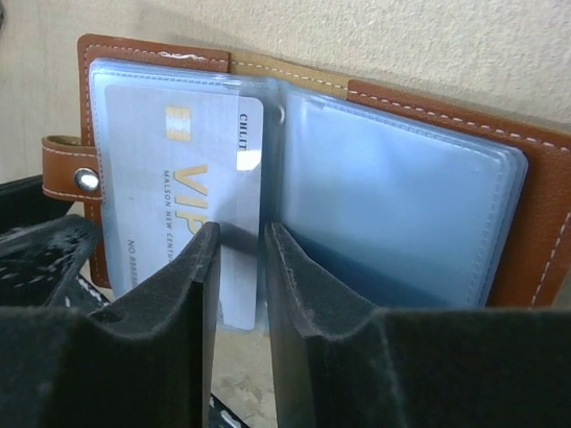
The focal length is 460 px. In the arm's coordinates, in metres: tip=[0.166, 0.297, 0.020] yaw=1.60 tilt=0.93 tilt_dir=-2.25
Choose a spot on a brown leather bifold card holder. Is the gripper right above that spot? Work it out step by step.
Brown leather bifold card holder: at (569, 159)
Spot straight below the gripper: (242, 231)
Gap right in the image ~ 0.082 m
Gap up in the image ~ 0.041 m
Image right, in the arm's axes = (cos(yaw), sin(yaw)) = (cos(1.60), sin(1.60)) = (-0.029, 1.000)
Image up, in the arm's axes = (-sin(yaw), cos(yaw)) = (-1.000, -0.029)
Move = gap right * image right + gap up * image up = 0.082 * (-0.029, 1.000) + 0.041 * (-1.000, -0.029) = (-0.043, 0.081) m
Target = tip + move = (0.166, 0.297) + (-0.043, 0.081) = (0.123, 0.378) m
Length of the move = sqrt((-0.043)**2 + 0.081**2) = 0.092 m
Lined up (within 0.02 m)? 0.092 >= 0.02, so no
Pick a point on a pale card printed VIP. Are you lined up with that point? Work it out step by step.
Pale card printed VIP: at (185, 135)
Spot straight below the gripper: (242, 231)
Gap right in the image ~ -0.015 m
Gap up in the image ~ 0.031 m
Image right, in the arm's axes = (cos(yaw), sin(yaw)) = (cos(1.60), sin(1.60)) = (-0.029, 1.000)
Image up, in the arm's axes = (-sin(yaw), cos(yaw)) = (-1.000, -0.029)
Move = gap right * image right + gap up * image up = -0.015 * (-0.029, 1.000) + 0.031 * (-1.000, -0.029) = (-0.031, -0.016) m
Target = tip + move = (0.166, 0.297) + (-0.031, -0.016) = (0.135, 0.281) m
Length of the move = sqrt((-0.031)**2 + (-0.016)**2) = 0.035 m
Lined up (within 0.02 m)? 0.035 >= 0.02, so no
